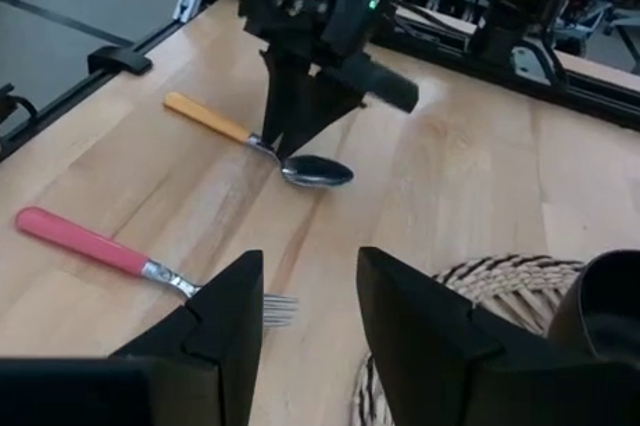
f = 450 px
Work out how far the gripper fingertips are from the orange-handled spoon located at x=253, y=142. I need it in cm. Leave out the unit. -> 29.7
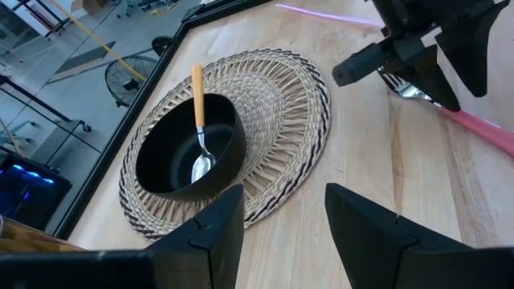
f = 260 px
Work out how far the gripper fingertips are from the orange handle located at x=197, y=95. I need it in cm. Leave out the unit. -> 29.2
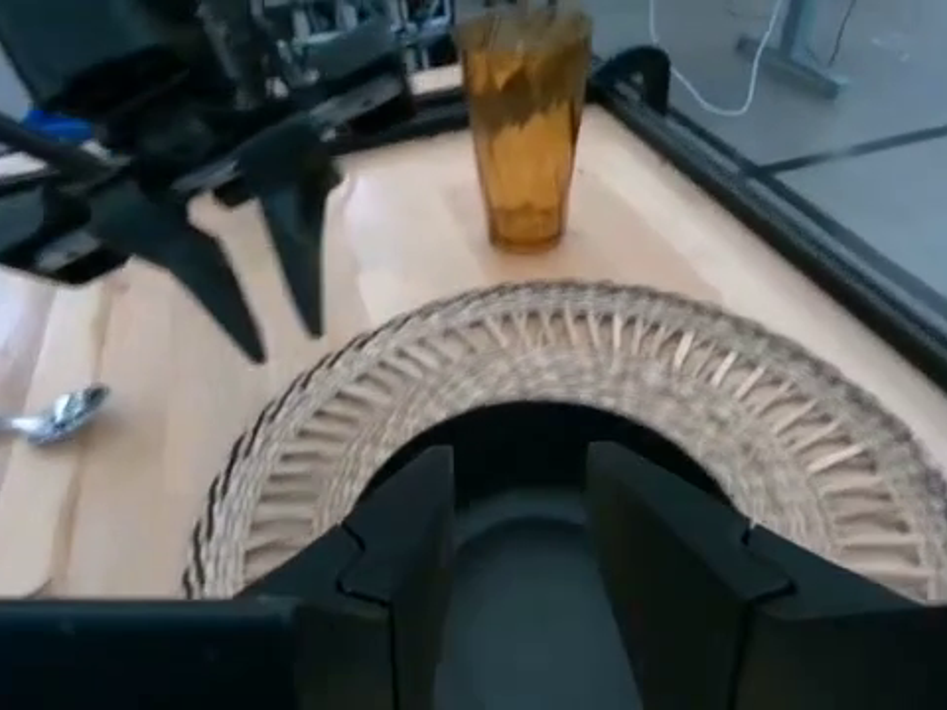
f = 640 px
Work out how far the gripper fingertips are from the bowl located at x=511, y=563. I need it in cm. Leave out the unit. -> 21.1
